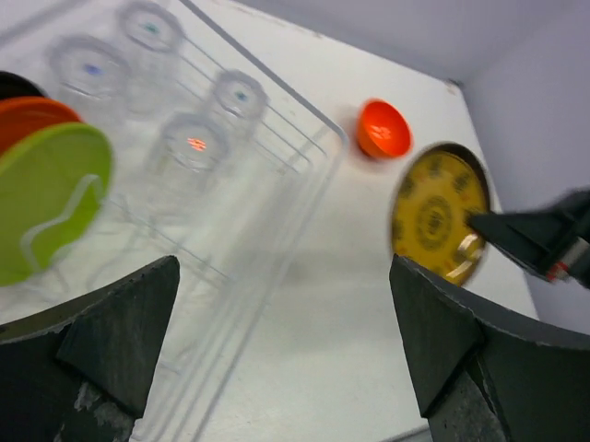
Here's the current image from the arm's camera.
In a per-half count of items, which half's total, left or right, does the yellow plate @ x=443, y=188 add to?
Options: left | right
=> right
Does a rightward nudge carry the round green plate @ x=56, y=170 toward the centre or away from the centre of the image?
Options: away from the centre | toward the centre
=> toward the centre
